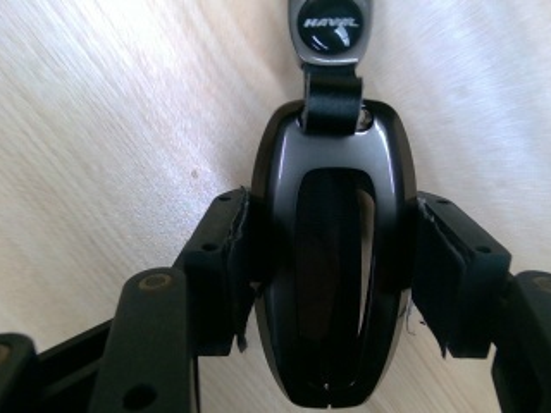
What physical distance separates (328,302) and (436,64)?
7.4cm

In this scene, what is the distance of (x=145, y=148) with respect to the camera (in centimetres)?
11.9

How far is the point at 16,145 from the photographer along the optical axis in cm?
12.1

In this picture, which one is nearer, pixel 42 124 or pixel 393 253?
pixel 393 253

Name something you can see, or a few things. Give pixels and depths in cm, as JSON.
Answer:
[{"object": "metal tag", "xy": [331, 26], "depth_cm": 7.1}, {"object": "glossy black key fob", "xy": [331, 293], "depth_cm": 8.8}]

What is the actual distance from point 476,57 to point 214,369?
13.8 centimetres

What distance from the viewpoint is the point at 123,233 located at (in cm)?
12.8

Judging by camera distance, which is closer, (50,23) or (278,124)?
(278,124)

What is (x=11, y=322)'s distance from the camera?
141 mm

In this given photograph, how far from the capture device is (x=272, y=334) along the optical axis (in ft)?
0.296

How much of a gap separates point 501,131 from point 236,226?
0.086 metres

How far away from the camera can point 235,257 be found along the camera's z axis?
0.248 ft

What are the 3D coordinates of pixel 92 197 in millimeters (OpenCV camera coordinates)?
(-59, -3, 125)

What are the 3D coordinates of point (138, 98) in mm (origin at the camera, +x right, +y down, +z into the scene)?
(-41, -32, 114)

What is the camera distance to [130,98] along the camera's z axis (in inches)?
4.51

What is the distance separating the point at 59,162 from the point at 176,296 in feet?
0.269

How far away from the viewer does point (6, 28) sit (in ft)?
0.365
